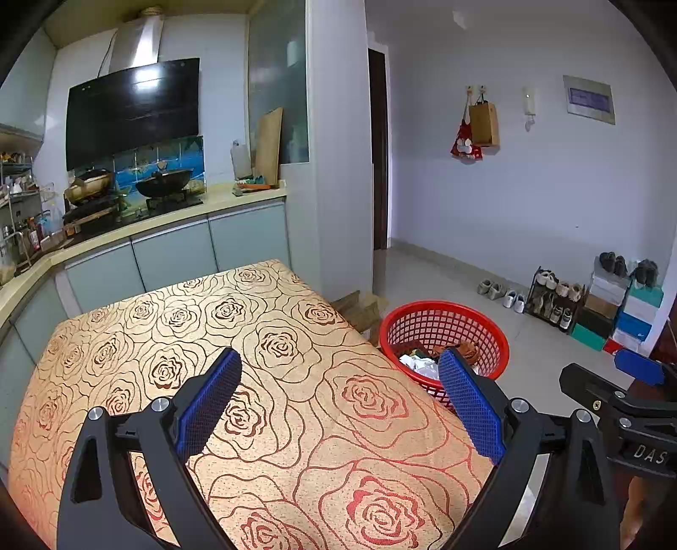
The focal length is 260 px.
Could you check if the spot at column 406, row 344 is closer to the camera than 19 cm?
No.
Figure out whether the spot at column 496, row 190 or the spot at column 136, row 276 is nearer the camera.
The spot at column 136, row 276.
How much farther from the viewer is the spot at column 311, row 229 than the spot at column 442, row 325 in centimetres?
64.2 cm.
closer one? the spot at column 287, row 342 / the spot at column 338, row 142
The spot at column 287, row 342.
